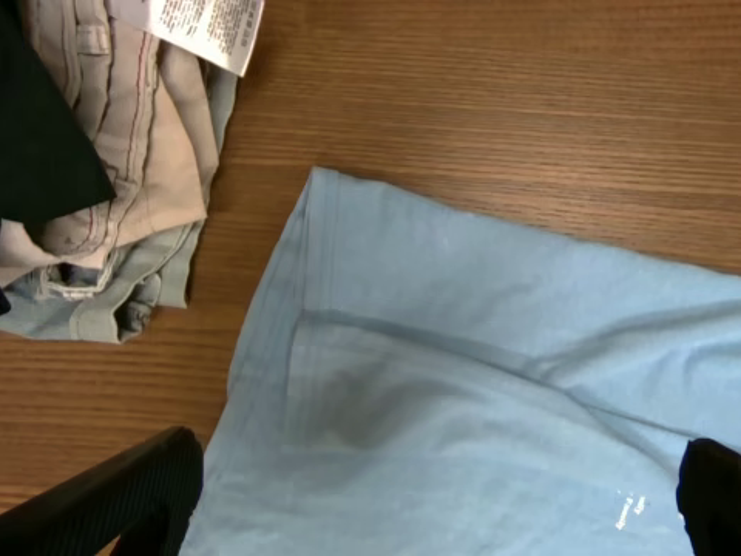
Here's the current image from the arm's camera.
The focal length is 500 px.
- Euclidean distance, fingertips → the white label seen at <210, 25> (mm)?
= 230
